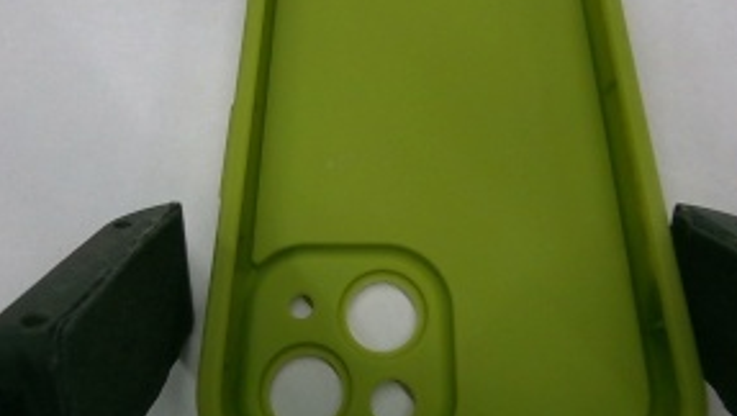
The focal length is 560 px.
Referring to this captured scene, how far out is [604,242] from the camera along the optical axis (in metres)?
0.089

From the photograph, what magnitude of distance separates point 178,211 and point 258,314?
0.083 ft

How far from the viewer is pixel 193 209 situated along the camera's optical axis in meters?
0.109

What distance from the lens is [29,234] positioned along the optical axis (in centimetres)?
10.8

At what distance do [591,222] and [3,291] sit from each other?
106 mm

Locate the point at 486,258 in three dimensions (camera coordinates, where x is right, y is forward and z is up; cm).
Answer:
(1.9, 8.9, -0.8)

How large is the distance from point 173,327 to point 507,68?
0.236 feet

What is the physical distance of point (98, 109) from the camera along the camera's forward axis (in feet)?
0.384

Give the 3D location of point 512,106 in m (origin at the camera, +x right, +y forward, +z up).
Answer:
(0.025, 0.098, 0.018)

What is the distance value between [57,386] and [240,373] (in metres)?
0.037

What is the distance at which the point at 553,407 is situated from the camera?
0.080 meters

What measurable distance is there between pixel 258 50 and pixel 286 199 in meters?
0.028

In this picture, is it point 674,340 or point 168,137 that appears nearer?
point 674,340

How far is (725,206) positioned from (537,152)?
42mm

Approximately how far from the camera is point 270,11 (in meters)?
0.116

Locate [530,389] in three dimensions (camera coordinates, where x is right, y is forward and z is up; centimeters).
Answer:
(2.3, 8.1, -2.6)

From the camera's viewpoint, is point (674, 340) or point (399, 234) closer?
point (674, 340)

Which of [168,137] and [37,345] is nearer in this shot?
[37,345]

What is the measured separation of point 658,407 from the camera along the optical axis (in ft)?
0.258

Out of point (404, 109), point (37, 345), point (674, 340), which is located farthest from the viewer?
point (404, 109)

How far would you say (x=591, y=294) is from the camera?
0.282 ft

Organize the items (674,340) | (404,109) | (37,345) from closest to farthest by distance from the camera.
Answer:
(37,345), (674,340), (404,109)

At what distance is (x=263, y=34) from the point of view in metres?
0.103
